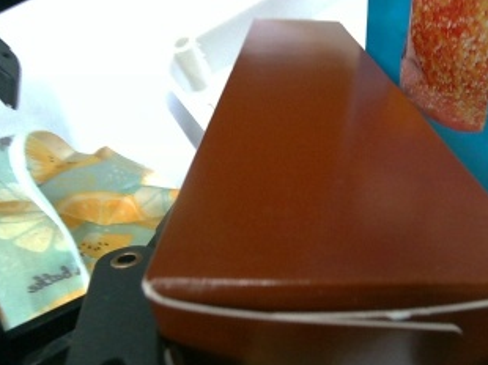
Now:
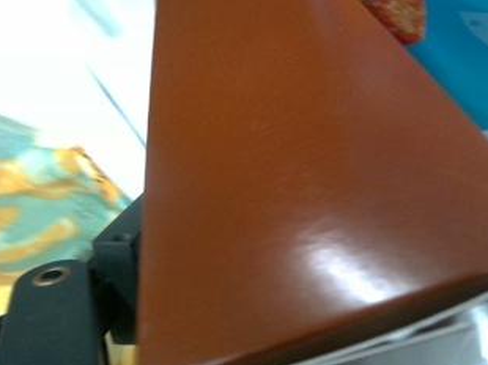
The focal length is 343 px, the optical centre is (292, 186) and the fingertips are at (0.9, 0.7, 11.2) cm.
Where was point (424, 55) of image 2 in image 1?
[479, 142]
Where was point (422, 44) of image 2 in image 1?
[479, 134]
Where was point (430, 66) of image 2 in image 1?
[483, 150]
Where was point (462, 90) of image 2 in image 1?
out of view
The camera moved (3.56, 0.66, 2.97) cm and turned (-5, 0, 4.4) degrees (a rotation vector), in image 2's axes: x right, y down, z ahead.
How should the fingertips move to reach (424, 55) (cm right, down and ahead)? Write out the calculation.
In image 1: (479, 142)
Lens distortion: small
With the camera's turn undone = (479, 142) rotated by (5, 0, -4.4) degrees = (477, 97)
Disparity in x = 477 - 424 = 53 px
Pixels from centre = 477 - 292 = 185 px
Depth = (focal length * move right - pixels from centre * move ahead) / disparity = (343 * 3.56 - 185 * 2.97) / 53 = (1221.08 - 549.45) / 53 = 671.63 / 53 = 12.7 cm
Right of the camera = (x - centre x) * depth / focal length = (424 - 292) * 12.7 / 343 = 4.9 cm
Down from the camera = (y - centre y) * depth / focal length = (55 - 186) * 12.7 / 343 = -4.9 cm
Offset = (right, down, depth) - fingertips = (4.9, -4.9, 12.7) - (0.9, 0.7, 11.2) = (4.0, -5.6, 1.5) cm
Between the fingers? no
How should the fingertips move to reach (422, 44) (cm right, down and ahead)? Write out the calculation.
In image 1: (479, 134)
Lens distortion: small
With the camera's turn undone = (479, 134) rotated by (5, 0, -4.4) degrees = (477, 88)
Disparity in x = 477 - 422 = 55 px
Pixels from centre = 477 - 292 = 185 px
Depth = (focal length * move right - pixels from centre * move ahead) / disparity = (343 * 3.56 - 185 * 2.97) / 55 = (1221.08 - 549.45) / 55 = 671.63 / 55 = 12.2 cm
Right of the camera = (x - centre x) * depth / focal length = (422 - 292) * 12.2 / 343 = 4.6 cm
Down from the camera = (y - centre y) * depth / focal length = (44 - 186) * 12.2 / 343 = -5.1 cm
Offset = (right, down, depth) - fingertips = (4.6, -5.1, 12.2) - (0.9, 0.7, 11.2) = (3.7, -5.8, 1.0) cm
Between the fingers? no
